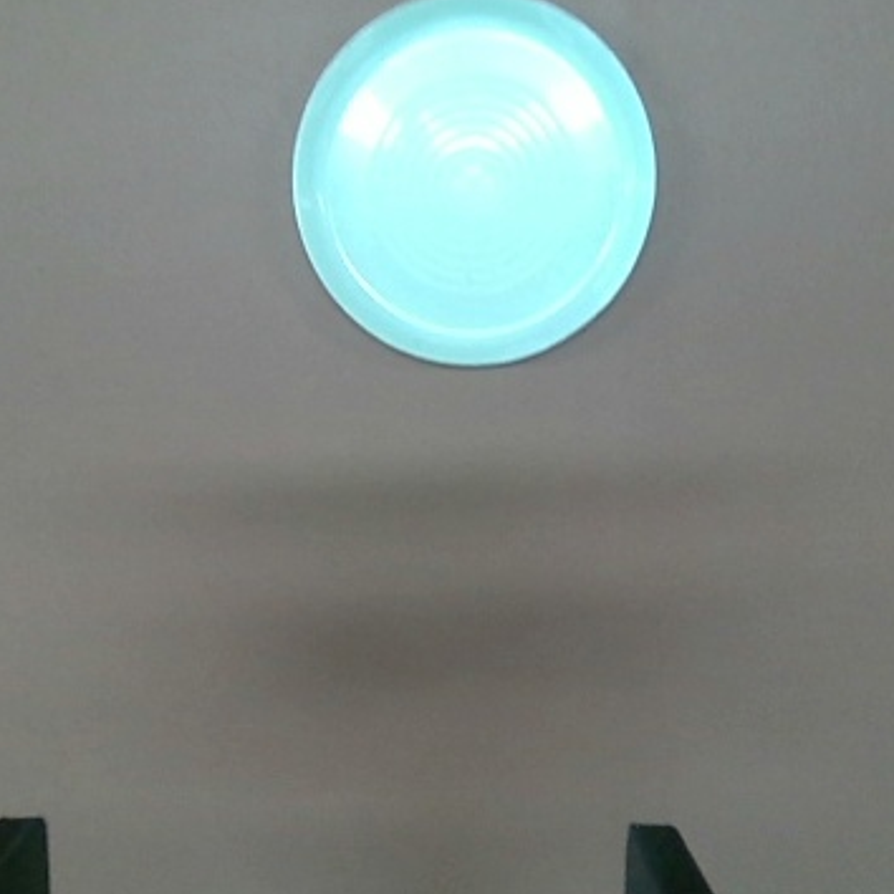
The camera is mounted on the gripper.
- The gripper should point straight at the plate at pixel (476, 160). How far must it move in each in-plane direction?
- You'd go 1.9 inches to the right and 7.6 inches up.
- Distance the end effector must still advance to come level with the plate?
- Close to 14.1 inches.
